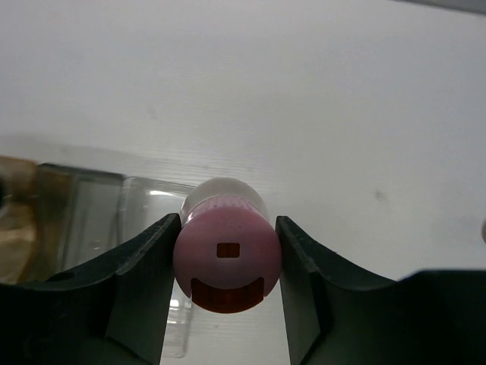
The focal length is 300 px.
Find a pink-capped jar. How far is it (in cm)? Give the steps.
Position in the image: (226, 250)
Opposite edges: (178, 237), (280, 255)
Apparent span = √((280 − 178)² + (255 − 237)²) = 104 px
Physical span ≈ 4.2 cm
Distance = focal length × physical span / apparent span = 300 × 4.2 / 104 = 12.1 cm
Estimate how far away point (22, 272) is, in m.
0.284
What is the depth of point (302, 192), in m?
0.355
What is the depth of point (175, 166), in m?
0.344
